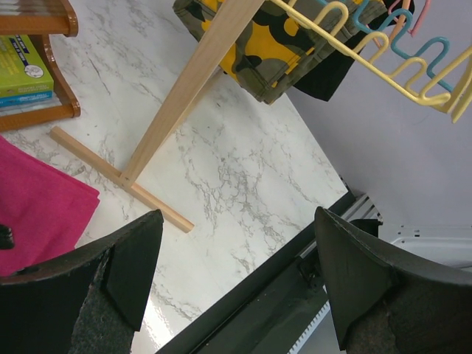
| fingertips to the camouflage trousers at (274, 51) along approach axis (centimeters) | 37.0 |
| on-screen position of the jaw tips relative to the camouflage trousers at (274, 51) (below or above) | below |
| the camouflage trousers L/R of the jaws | right |
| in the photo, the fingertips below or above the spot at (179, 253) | above |
